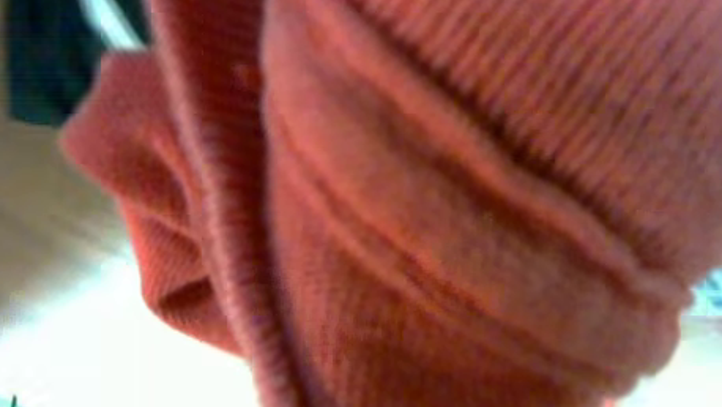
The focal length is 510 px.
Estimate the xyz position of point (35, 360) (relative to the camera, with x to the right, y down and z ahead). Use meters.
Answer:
(-0.294, 0.142, 0.490)

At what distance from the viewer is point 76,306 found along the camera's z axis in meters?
0.463

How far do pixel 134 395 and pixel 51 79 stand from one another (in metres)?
0.271

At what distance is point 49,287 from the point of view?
0.465m

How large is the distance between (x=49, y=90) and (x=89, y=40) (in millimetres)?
56

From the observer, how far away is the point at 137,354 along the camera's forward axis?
456mm

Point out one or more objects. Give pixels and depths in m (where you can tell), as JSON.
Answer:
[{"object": "dark garment", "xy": [49, 21], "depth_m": 0.376}, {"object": "red fabric", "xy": [498, 212]}]

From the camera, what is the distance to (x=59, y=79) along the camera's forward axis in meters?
0.386

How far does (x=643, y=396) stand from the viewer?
347 millimetres

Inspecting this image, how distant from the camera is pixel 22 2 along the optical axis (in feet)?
1.254

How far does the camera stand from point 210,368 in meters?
0.438

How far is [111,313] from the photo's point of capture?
0.453 metres

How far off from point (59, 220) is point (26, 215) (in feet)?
0.107

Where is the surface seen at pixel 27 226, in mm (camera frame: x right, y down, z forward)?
(-280, 19, 456)

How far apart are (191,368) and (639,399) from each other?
1.157 ft
